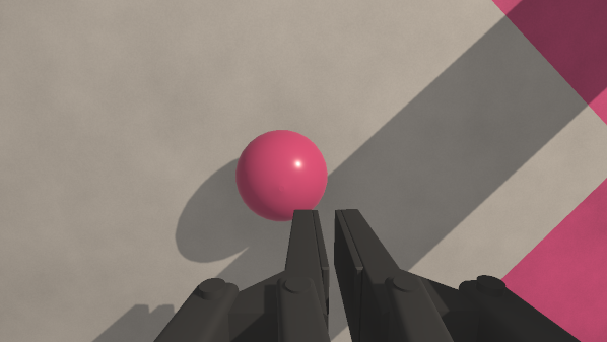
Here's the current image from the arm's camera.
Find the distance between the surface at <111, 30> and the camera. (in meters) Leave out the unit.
0.155
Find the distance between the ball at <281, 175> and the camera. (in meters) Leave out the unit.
0.133
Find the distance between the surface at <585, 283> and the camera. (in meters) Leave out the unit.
0.205
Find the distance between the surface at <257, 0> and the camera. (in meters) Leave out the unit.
0.156
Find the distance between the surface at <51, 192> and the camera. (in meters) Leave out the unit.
0.171
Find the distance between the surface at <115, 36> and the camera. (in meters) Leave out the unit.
0.156
